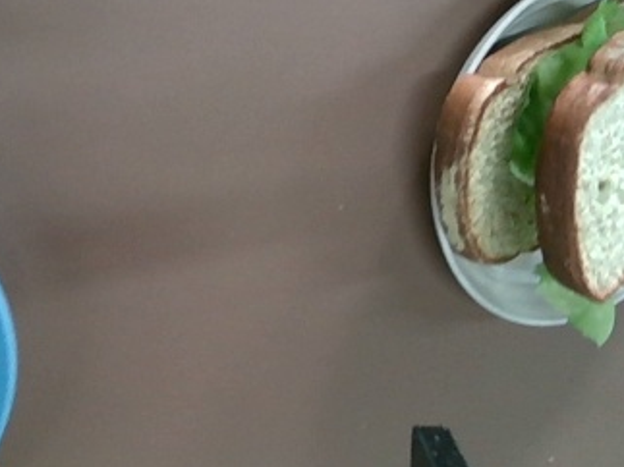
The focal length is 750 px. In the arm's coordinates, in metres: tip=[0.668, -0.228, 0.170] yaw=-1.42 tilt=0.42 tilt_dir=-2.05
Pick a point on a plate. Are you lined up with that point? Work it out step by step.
Plate: at (509, 290)
Spot straight below the gripper: (77, 183)
Offset right in the picture ≈ 0.220 m
Offset up in the picture ≈ -0.089 m
Picture right, in the arm's axes = (cos(yaw), sin(yaw)) = (cos(-1.42), sin(-1.42)) = (0.150, -0.989)
Picture up, in the arm's axes = (-sin(yaw), cos(yaw)) = (0.989, 0.150)
Move = offset right × picture right + offset up × picture up = 0.220 × (0.150, -0.989) + (-0.089) × (0.989, 0.150) = (-0.055, -0.231) m
Target = tip + move = (0.668, -0.228) + (-0.055, -0.231) = (0.613, -0.459) m
Length of the move = √((-0.055)² + (-0.231)²) = 0.237 m
Lined up (within 0.02 m)? 0.237 ≥ 0.02, so no
